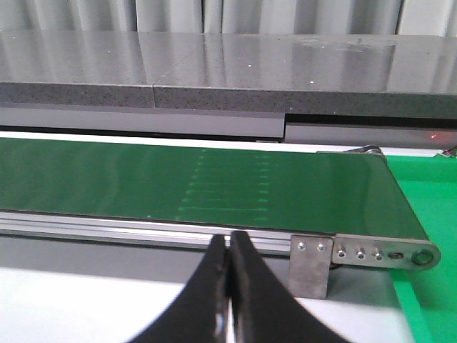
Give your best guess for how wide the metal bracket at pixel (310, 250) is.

3.3 cm

